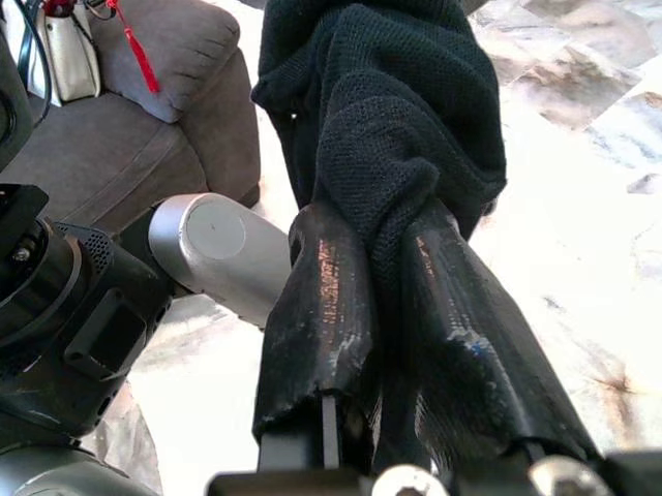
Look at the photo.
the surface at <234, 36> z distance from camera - 78.9 centimetres
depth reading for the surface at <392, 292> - 6.7 centimetres
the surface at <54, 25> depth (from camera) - 72.2 centimetres
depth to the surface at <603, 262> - 98.5 centimetres
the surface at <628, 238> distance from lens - 101.2 centimetres
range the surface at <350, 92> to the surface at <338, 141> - 1.7 centimetres
